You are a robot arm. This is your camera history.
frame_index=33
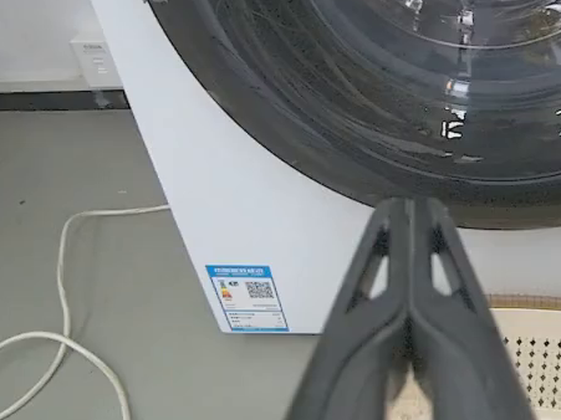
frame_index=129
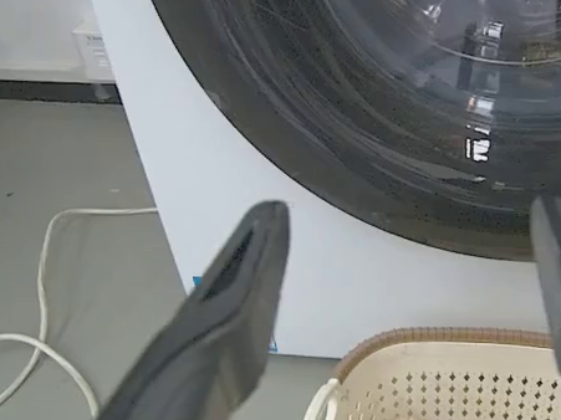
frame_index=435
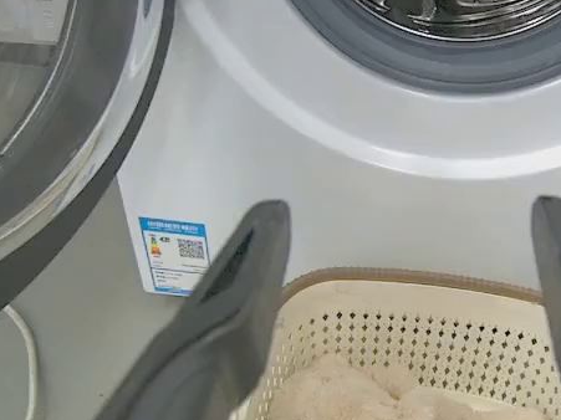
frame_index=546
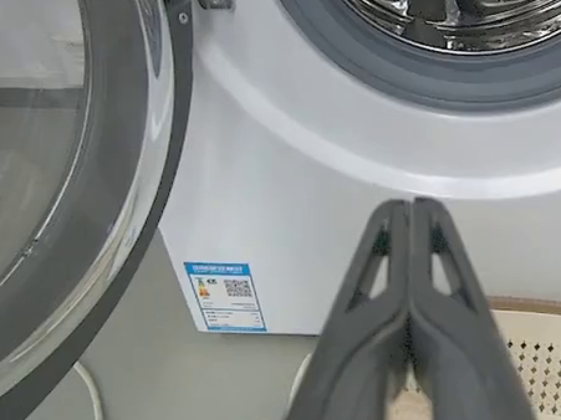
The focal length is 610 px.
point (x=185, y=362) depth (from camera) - 75.0 cm.
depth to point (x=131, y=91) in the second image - 49.5 cm.
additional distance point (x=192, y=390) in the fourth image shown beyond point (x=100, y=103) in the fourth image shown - 35.8 cm.
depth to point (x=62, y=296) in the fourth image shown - 33.8 cm.
